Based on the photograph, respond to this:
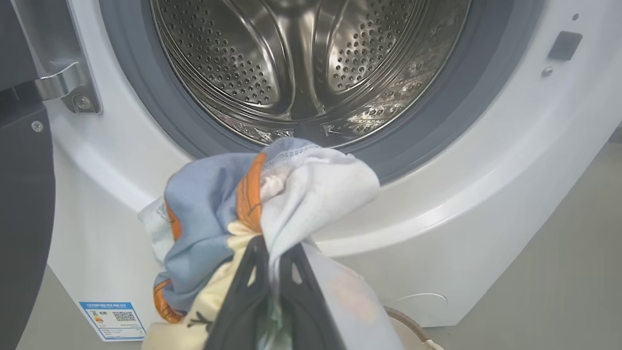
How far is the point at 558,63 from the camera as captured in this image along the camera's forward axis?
28.0 centimetres

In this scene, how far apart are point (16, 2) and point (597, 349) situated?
85.7cm

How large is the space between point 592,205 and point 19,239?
117.5cm

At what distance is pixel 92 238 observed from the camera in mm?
296

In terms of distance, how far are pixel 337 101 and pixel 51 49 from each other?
46.1cm

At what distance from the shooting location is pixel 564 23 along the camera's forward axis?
260 millimetres

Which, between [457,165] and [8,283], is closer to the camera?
[8,283]

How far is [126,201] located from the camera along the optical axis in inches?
10.92

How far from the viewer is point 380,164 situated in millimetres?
322

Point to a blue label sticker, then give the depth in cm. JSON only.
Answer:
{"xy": [115, 320], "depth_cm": 38.6}

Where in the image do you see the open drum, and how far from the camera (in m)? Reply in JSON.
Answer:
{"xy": [296, 42], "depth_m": 0.526}

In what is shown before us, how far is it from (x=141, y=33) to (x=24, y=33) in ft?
0.218

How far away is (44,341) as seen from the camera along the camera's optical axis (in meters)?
0.421

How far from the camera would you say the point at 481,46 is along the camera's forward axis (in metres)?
0.275

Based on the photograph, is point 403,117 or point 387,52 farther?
point 387,52

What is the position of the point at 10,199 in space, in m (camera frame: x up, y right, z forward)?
(-0.014, -0.183, 0.172)

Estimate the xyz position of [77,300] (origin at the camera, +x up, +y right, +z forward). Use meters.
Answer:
(-0.156, -0.287, 0.354)

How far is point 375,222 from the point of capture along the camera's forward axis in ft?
1.197

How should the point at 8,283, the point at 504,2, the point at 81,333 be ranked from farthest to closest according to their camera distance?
1. the point at 81,333
2. the point at 504,2
3. the point at 8,283
